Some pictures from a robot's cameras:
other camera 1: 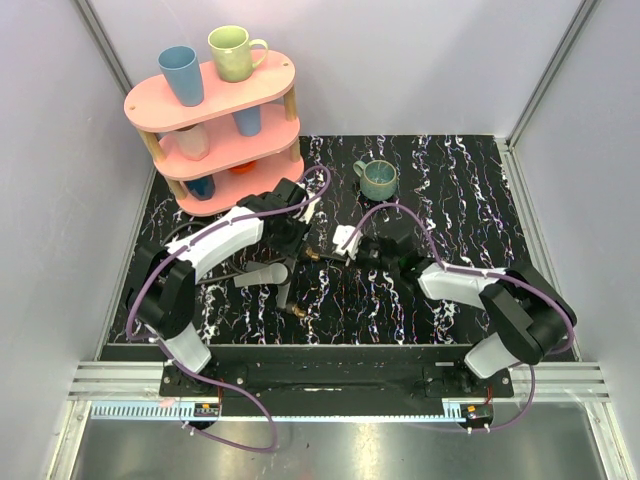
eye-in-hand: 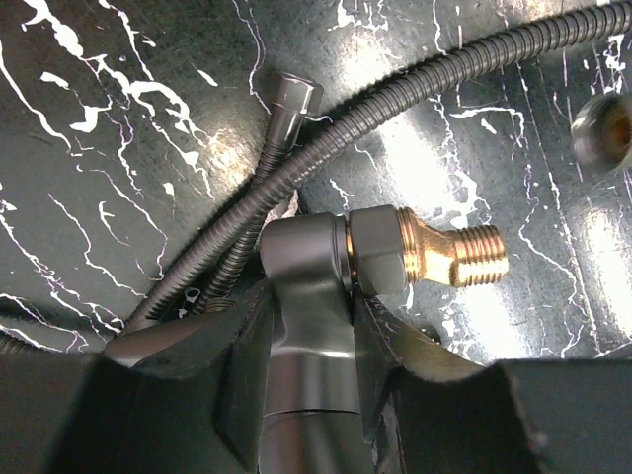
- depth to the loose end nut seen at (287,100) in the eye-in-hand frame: 6.5 inches
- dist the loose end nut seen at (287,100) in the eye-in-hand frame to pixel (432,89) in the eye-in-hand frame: 2.6 inches
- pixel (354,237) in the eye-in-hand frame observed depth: 4.7 inches
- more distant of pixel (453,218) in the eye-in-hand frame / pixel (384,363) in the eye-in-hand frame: Pixel (453,218) in the eye-in-hand frame
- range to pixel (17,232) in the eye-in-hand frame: 8.1 inches
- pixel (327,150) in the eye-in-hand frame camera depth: 6.8 inches
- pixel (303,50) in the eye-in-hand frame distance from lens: 6.9 inches
